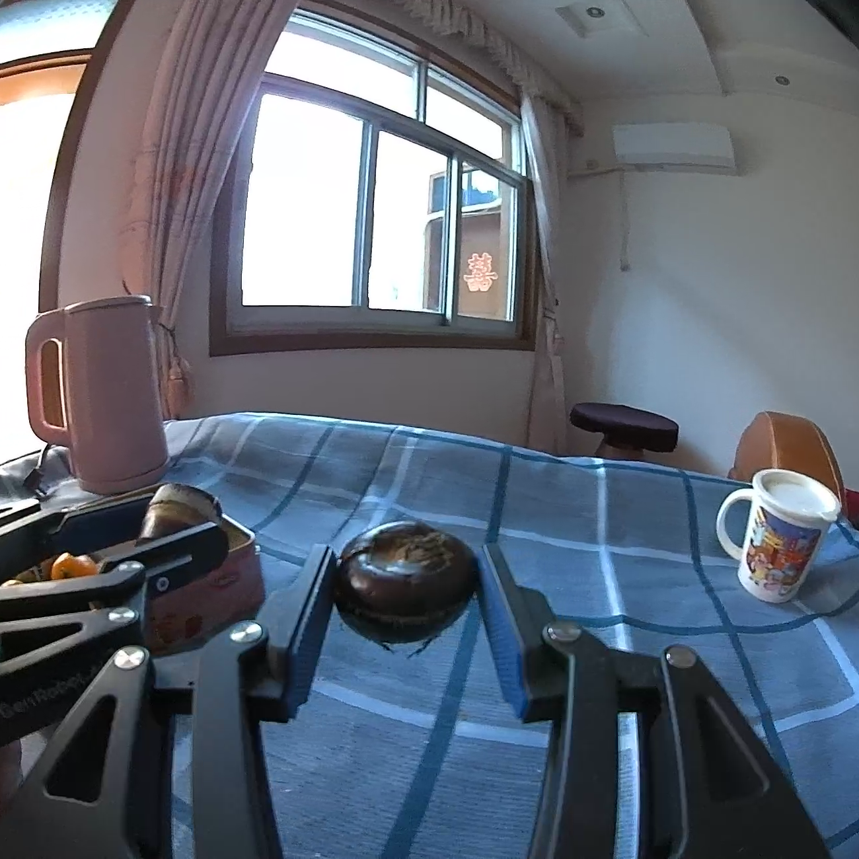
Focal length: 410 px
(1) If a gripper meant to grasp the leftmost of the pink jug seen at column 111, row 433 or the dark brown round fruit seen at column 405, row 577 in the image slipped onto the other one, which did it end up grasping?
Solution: The dark brown round fruit
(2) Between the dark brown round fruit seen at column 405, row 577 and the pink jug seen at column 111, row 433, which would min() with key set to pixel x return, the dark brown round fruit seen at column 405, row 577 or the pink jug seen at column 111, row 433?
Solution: The pink jug
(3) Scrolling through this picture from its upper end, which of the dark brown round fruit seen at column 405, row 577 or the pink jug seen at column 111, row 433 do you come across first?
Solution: The pink jug
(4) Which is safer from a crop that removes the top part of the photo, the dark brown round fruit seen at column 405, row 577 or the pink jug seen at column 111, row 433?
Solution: The dark brown round fruit
